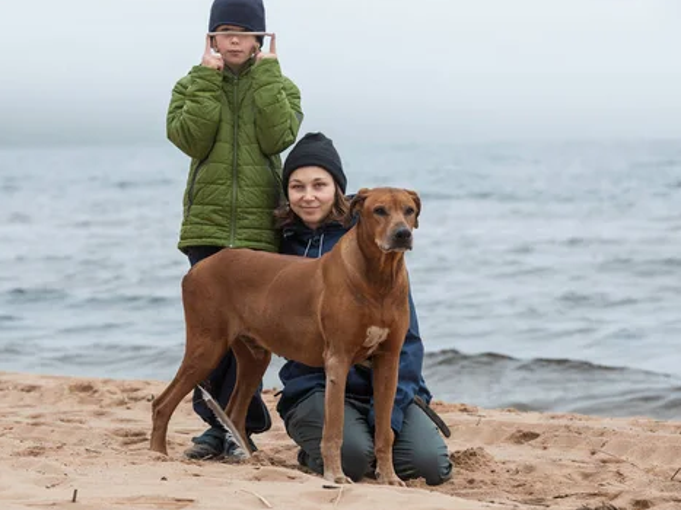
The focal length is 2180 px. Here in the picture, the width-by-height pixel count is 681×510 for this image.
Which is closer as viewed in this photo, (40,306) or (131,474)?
(131,474)

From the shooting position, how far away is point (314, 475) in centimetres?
1054

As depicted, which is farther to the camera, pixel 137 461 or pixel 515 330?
pixel 515 330

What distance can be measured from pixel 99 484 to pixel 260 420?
3.29m

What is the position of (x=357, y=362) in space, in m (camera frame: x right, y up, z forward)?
(0.08, -0.51, 10.39)

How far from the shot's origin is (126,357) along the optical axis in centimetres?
2326

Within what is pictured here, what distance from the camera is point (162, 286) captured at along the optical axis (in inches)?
1301

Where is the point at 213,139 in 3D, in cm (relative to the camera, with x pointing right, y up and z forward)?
(-69, 63, 1188)

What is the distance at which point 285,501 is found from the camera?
8920mm

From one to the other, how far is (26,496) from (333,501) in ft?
4.15

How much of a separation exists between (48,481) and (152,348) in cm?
1444

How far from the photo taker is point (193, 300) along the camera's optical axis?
11.3 meters

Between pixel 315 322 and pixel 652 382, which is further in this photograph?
pixel 652 382

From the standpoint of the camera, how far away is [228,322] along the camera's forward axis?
37.0ft

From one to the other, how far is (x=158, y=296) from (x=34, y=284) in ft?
11.7

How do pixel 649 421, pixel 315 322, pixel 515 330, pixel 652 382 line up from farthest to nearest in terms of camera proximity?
pixel 515 330 > pixel 652 382 > pixel 649 421 > pixel 315 322

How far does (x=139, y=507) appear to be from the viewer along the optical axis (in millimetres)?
8580

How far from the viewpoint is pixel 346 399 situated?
458 inches

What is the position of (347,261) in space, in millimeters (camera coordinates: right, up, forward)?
(34, -30, 10095)

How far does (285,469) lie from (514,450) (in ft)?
11.2

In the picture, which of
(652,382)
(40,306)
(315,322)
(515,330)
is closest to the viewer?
(315,322)

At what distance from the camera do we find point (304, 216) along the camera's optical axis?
11.8m

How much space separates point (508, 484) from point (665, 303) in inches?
680
